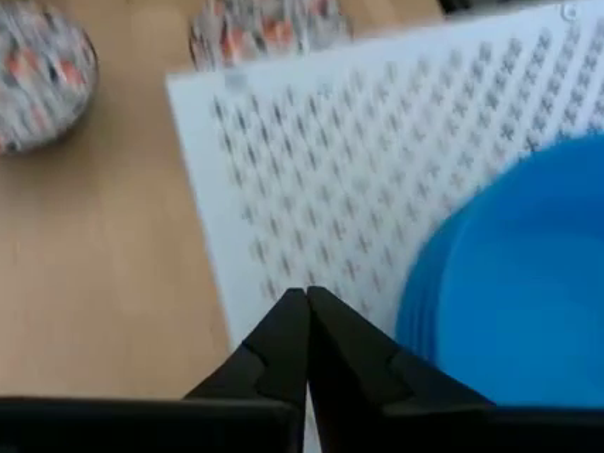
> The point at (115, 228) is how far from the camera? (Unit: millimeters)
327 mm
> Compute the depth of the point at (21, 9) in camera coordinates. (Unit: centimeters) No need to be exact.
32 cm
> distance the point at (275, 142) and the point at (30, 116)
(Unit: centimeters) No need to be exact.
26 cm
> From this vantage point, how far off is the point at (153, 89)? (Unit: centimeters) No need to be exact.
37 cm
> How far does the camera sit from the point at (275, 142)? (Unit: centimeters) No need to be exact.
19 cm
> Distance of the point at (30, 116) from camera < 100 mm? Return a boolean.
false
